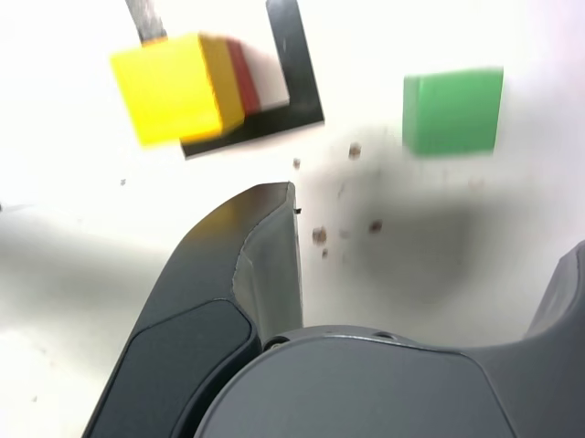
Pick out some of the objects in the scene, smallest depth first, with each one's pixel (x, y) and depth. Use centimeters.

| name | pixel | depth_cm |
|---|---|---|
| yellow block | [186, 87] | 14.8 |
| green block | [447, 113] | 17.7 |
| red block | [249, 95] | 20.6 |

